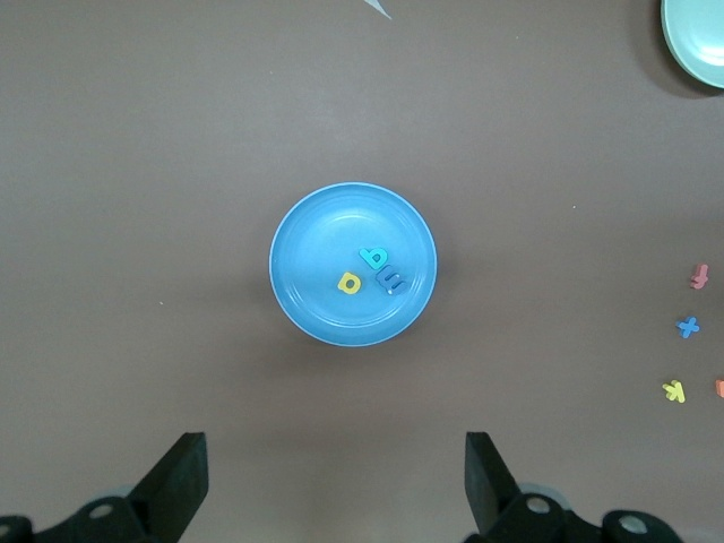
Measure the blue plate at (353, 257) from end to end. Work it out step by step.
Physical size ≈ 19.7 cm
Endpoints: (269, 264), (436, 264)
Apparent size = 436 - 269 = 167 px
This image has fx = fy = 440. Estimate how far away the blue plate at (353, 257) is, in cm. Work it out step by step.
Depth = focal length · physical size / apparent size = 440 · 19.7 / 167 = 51.9 cm
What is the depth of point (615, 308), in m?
0.58
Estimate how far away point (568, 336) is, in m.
0.58
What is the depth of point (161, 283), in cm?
53.2
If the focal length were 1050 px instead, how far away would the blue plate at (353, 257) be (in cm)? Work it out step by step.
Depth = focal length · physical size / apparent size = 1050 · 19.7 / 167 = 123.9 cm
